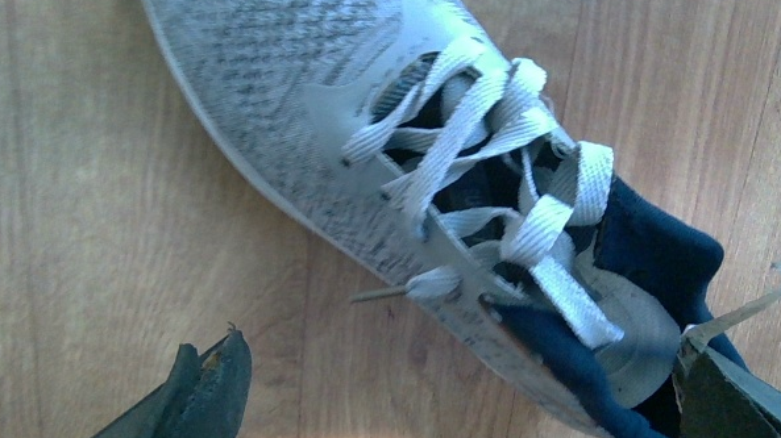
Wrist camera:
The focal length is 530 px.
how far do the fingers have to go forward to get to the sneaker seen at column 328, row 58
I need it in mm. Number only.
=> 70
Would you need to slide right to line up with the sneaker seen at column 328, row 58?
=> no
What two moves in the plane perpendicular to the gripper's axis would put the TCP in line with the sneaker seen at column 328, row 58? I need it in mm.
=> left: 31, up: 41
